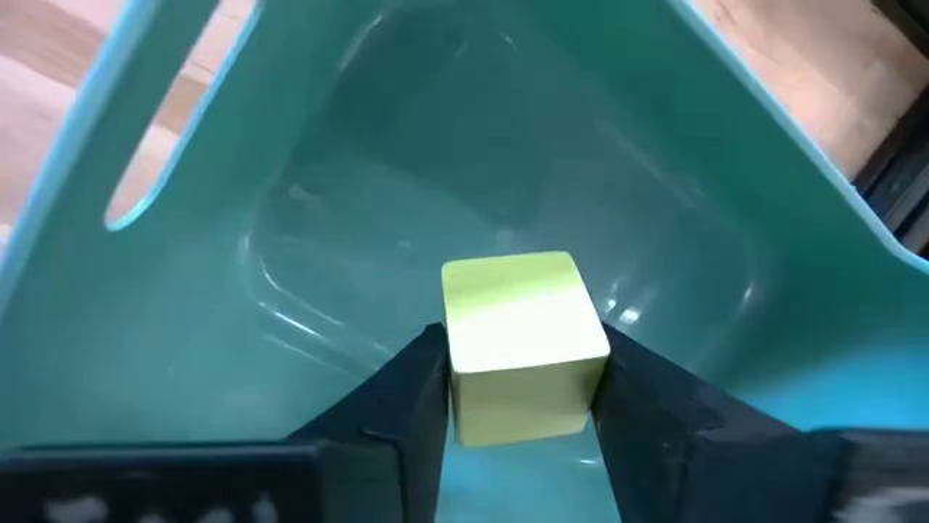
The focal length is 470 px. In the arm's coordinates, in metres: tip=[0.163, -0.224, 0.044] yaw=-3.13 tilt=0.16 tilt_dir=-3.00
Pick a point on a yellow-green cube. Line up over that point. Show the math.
Yellow-green cube: pixel (524, 342)
Where the gripper would land: (520, 342)
Offset right in the picture ~ -0.006 m
Offset up in the picture ~ 0.013 m
Picture right, in the arm's axes = (cos(yaw), sin(yaw)) = (cos(-3.13), sin(-3.13)) = (-1.000, -0.012)
Picture up, in the arm's axes = (-sin(yaw), cos(yaw)) = (0.012, -1.000)
Move = offset right * picture right + offset up * picture up = -0.006 * (-1.000, -0.012) + 0.013 * (0.012, -1.000) = (0.006, -0.013) m
New position = tip + move = (0.163, -0.224) + (0.006, -0.013) = (0.169, -0.237) m
Length of the move = sqrt(0.006**2 + (-0.013)**2) = 0.014 m
Lined up before moving (within 0.02 m)? 0.014 < 0.02, so yes
